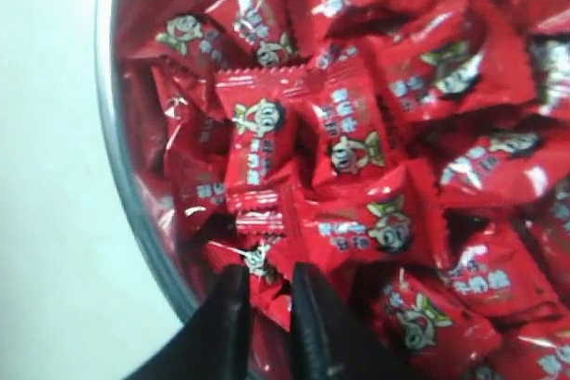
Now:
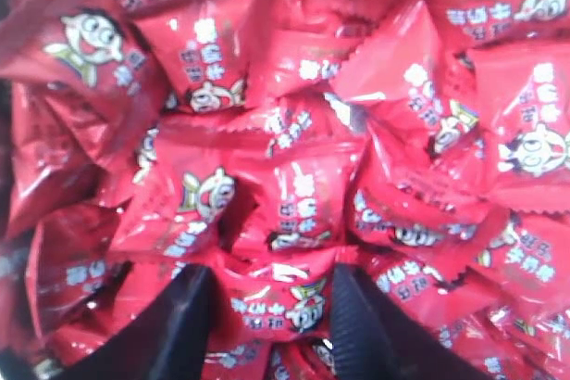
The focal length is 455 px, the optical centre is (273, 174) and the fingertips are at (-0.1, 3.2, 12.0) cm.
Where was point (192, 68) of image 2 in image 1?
[246, 32]
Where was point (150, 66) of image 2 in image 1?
[225, 39]
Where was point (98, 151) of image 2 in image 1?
[206, 106]
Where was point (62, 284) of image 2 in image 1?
[195, 195]
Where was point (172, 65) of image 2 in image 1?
[235, 34]
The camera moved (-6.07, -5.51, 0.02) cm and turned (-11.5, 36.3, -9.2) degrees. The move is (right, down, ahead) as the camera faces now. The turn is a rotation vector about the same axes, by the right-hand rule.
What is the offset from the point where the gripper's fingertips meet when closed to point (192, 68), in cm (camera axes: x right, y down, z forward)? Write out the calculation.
Match in image 1: (246, 32)
Lens distortion: small
With the camera's turn undone = (246, 32) rotated by (11.5, -36.3, 9.2) degrees = (-81, -173)
Disparity in x = -81 - 192 = -273 px
Pixels from centre = -81 - 273 = -354 px
Depth = (focal length * move right - pixels from centre * move ahead) / disparity = (455 * (-6.07) - (-354) * 0.02) / (-273) = (-2761.85 - (-7.08)) / (-273) = -2754.77 / (-273) = 10.1 cm
Right of the camera = (x - centre x) * depth / focal length = (192 - 273) * 10.1 / 455 = -1.8 cm
Down from the camera = (y - centre y) * depth / focal length = (68 - 174) * 10.1 / 455 = -2.4 cm
Offset = (right, down, depth) - fingertips = (-1.8, -2.4, 10.1) - (-0.1, 3.2, 12.0) = (-1.7, -5.6, -1.9) cm
Between the fingers? no
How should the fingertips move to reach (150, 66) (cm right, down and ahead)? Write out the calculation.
Match in image 1: (225, 39)
Lens distortion: small
With the camera's turn undone = (225, 39) rotated by (11.5, -36.3, 9.2) degrees = (-121, -179)
Disparity in x = -121 - 150 = -271 px
Pixels from centre = -121 - 273 = -394 px
Depth = (focal length * move right - pixels from centre * move ahead) / disparity = (455 * (-6.07) - (-394) * 0.02) / (-271) = (-2761.85 - (-7.88)) / (-271) = -2753.97 / (-271) = 10.2 cm
Right of the camera = (x - centre x) * depth / focal length = (150 - 273) * 10.2 / 455 = -2.8 cm
Down from the camera = (y - centre y) * depth / focal length = (66 - 174) * 10.2 / 455 = -2.4 cm
Offset = (right, down, depth) - fingertips = (-2.8, -2.4, 10.2) - (-0.1, 3.2, 12.0) = (-2.7, -5.6, -1.8) cm
Between the fingers? no
